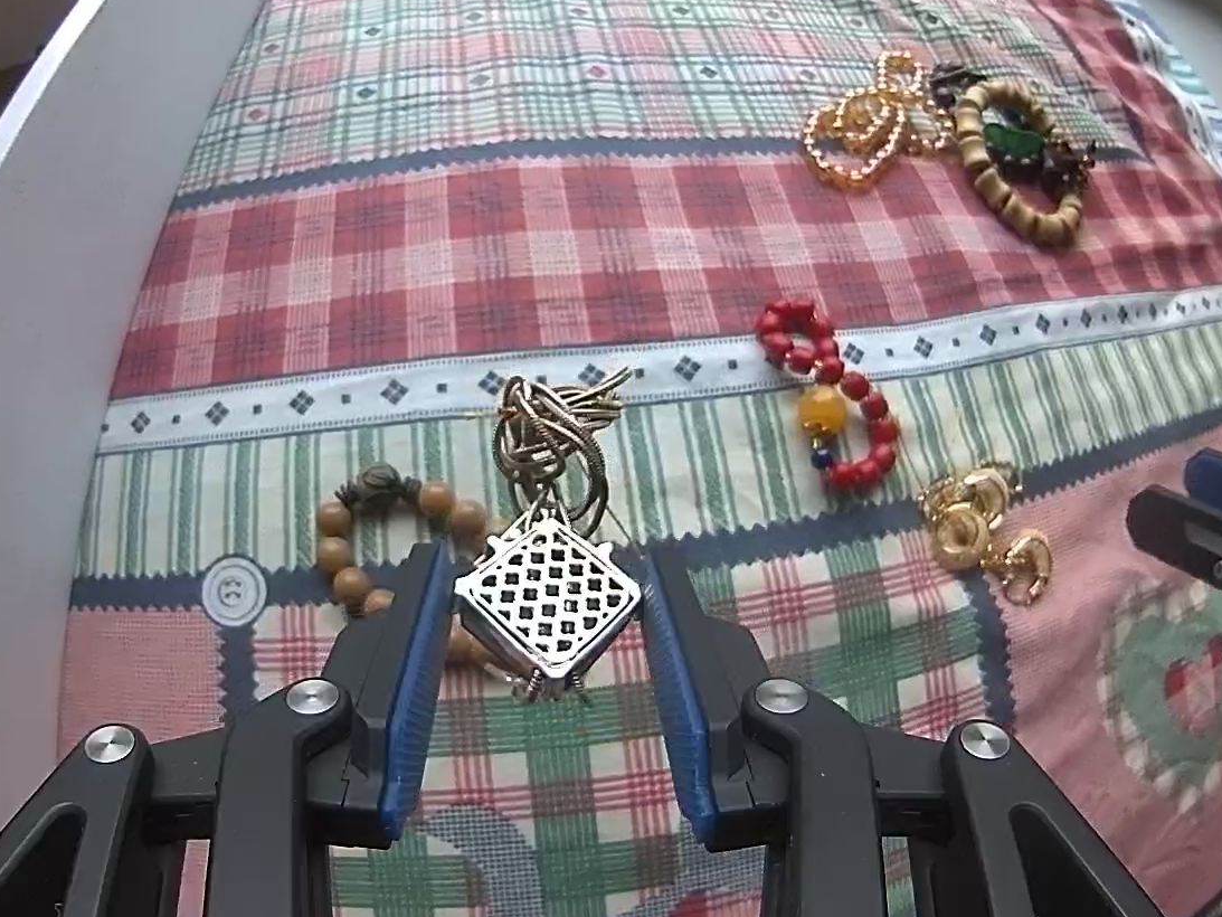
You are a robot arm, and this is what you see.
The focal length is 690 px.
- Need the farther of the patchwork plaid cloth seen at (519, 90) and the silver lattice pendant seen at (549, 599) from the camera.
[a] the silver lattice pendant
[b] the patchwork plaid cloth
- b
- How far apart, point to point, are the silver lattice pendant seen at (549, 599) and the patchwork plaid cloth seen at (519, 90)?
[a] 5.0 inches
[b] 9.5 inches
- b
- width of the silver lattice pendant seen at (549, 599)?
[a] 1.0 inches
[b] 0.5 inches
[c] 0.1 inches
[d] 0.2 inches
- a
